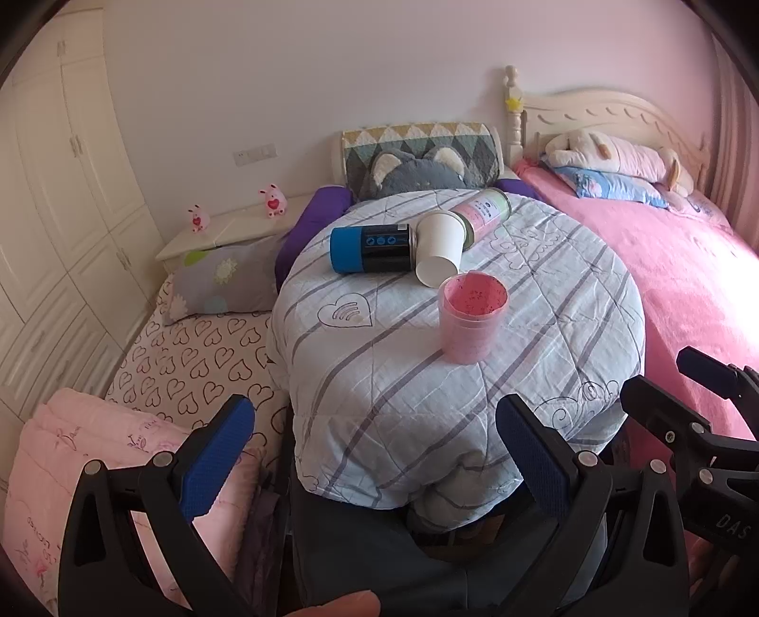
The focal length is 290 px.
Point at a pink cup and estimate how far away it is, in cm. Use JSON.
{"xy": [469, 322], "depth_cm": 23.8}
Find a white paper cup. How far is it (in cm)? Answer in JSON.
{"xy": [439, 255], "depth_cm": 33.6}
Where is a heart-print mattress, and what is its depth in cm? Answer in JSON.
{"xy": [189, 351], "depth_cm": 97.9}
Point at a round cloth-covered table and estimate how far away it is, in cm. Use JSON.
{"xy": [545, 303], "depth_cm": 31.9}
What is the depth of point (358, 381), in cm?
28.6
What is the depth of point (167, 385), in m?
0.866
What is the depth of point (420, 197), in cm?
60.3
